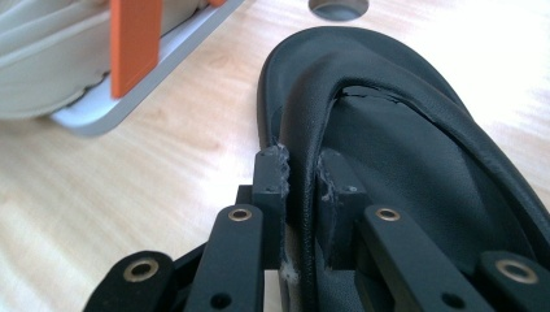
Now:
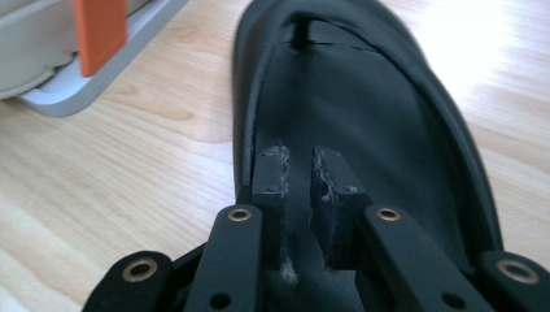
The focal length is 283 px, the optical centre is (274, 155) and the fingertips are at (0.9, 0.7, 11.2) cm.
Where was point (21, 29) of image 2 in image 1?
[59, 50]
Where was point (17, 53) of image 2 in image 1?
[52, 73]
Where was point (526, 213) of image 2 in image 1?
out of view
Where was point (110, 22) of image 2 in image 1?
[144, 46]
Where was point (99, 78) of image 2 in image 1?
[127, 100]
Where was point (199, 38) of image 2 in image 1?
[229, 63]
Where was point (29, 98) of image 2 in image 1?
[59, 117]
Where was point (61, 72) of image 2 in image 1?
[91, 91]
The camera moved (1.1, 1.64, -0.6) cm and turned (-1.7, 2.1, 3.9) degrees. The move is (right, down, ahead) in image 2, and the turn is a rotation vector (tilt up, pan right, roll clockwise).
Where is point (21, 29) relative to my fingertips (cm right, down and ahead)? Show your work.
Same point in image 1: (59, 50)
Lens distortion: small
With the camera's turn undone = (59, 50) rotated by (1.7, -2.1, -3.9) degrees = (32, 53)
Shift in y = 53 - 29 = 24 px
Pixels from centre = 53 - 155 = -102 px
Depth = (focal length * move down - pixels from centre * move ahead) / shift = (283 * 1.64 - (-102) * (-0.6)) / 24 = (464.12 - 61.2) / 24 = 402.92 / 24 = 16.8 cm
Right of the camera = (x - centre x) * depth / focal length = (21 - 274) * 16.8 / 283 = -15.0 cm
Down from the camera = (y - centre y) * depth / focal length = (29 - 155) * 16.8 / 283 = -7.5 cm
From the fingertips = (right, down, depth) - fingertips = (-15.0, -7.5, 16.8) - (0.9, 0.7, 11.2) = (-15.9, -8.2, 5.6) cm
Between the fingers? no
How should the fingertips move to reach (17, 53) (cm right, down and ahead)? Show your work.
Same point in image 1: (52, 73)
Lens distortion: small
With the camera's turn undone = (52, 73) rotated by (1.7, -2.1, -3.9) degrees = (27, 77)
Shift in y = 77 - 53 = 24 px
Pixels from centre = 77 - 155 = -78 px
Depth = (focal length * move down - pixels from centre * move ahead) / shift = (283 * 1.64 - (-78) * (-0.6)) / 24 = (464.12 - 46.8) / 24 = 417.32 / 24 = 17.4 cm
Right of the camera = (x - centre x) * depth / focal length = (17 - 274) * 17.4 / 283 = -15.8 cm
Down from the camera = (y - centre y) * depth / focal length = (53 - 155) * 17.4 / 283 = -6.3 cm
From the fingertips = (right, down, depth) - fingertips = (-15.8, -6.3, 17.4) - (0.9, 0.7, 11.2) = (-16.7, -7.0, 6.2) cm
Between the fingers? no
